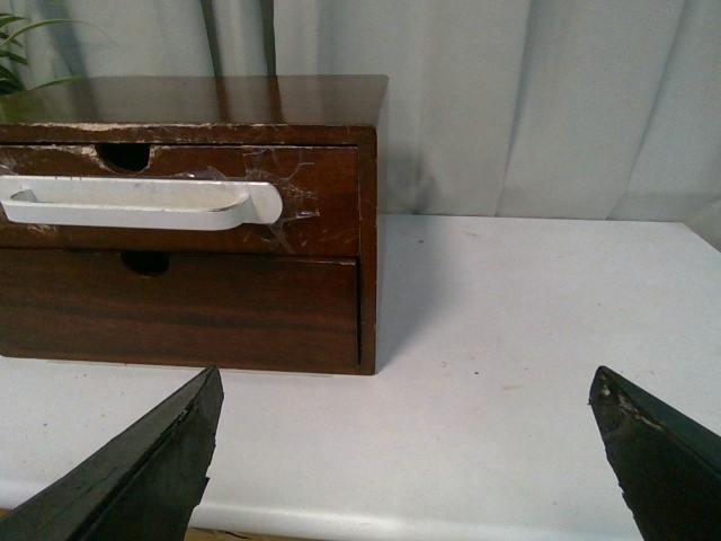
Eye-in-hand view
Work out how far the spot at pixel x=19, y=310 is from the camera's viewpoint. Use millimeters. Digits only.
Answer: 387
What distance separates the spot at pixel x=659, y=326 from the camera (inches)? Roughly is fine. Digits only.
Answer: 18
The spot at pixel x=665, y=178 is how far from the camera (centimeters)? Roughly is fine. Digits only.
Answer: 62
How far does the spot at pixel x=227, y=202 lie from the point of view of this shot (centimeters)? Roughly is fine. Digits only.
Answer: 31
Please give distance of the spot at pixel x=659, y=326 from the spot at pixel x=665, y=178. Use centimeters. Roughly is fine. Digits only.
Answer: 27
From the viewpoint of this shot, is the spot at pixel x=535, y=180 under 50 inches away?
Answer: Yes.
